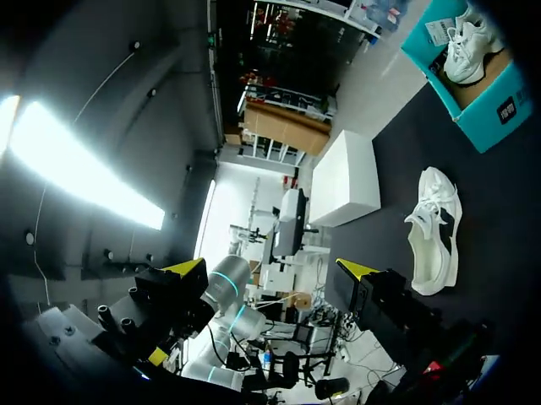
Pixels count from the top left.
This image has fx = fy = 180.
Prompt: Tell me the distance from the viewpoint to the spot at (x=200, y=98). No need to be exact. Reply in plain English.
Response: Roughly 3.5 m from the viewpoint.

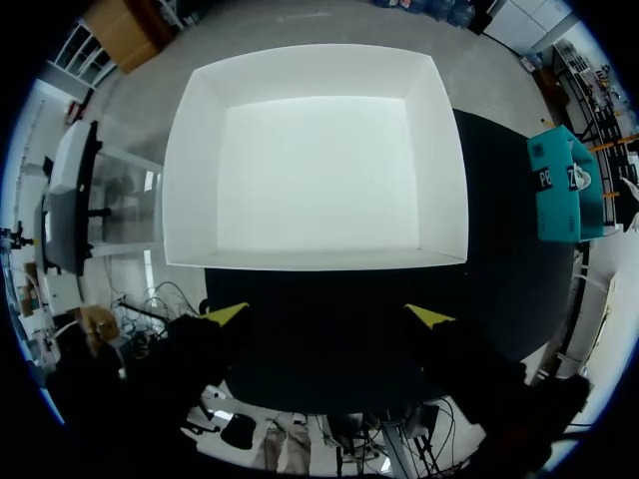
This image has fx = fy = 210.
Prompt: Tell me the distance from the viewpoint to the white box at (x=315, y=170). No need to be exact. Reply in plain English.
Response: Roughly 0.3 m from the viewpoint.

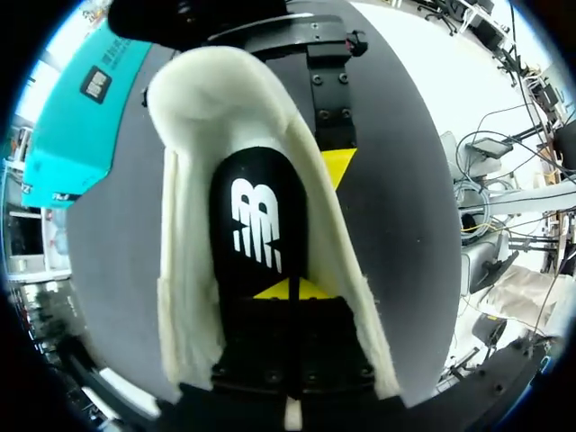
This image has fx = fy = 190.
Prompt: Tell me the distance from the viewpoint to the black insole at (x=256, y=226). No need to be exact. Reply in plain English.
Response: Roughly 0.1 m from the viewpoint.

